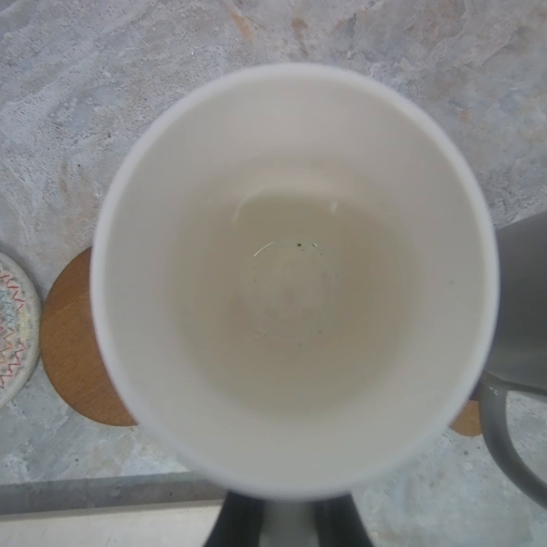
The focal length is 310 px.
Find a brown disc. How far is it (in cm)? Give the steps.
Pixel: (68, 344)
Edge pixels: (59, 275), (96, 421)
Span in pixels = sqrt((96 - 59)^2 + (421 - 275)^2) = 151 px
Real span ≈ 8.6 cm
Depth = focal length * real span / span in pixels = 310 * 8.6 / 151 = 17.7 cm
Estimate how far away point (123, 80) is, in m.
0.218
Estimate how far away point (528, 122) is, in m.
0.227
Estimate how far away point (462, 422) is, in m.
0.197
